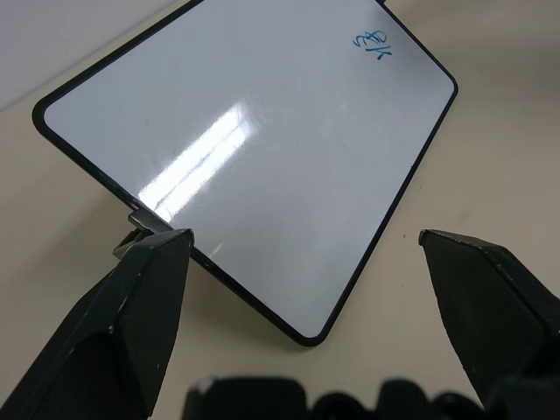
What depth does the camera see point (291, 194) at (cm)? 22.2 cm.
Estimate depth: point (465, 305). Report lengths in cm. 8.1 cm.
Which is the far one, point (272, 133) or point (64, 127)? Point (272, 133).
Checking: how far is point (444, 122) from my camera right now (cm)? 30.0 cm.
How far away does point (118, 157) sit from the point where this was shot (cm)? 18.5 cm.
